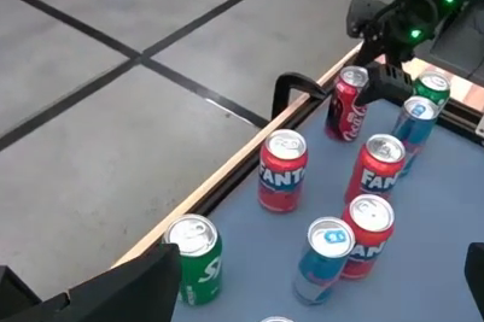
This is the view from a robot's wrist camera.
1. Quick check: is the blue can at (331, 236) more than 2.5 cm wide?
yes
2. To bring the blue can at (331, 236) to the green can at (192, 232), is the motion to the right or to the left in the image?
left
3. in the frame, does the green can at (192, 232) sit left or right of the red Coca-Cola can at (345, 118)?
left
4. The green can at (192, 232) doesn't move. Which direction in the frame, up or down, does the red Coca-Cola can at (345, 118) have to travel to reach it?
down
